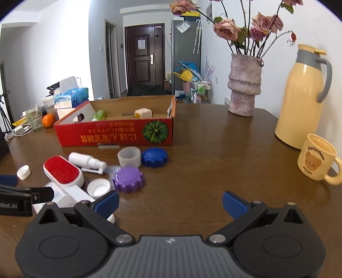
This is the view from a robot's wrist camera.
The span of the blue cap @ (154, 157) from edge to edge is 5 centimeters.
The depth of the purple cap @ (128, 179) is 26 centimeters.
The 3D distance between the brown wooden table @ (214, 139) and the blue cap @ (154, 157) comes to 18 centimeters.
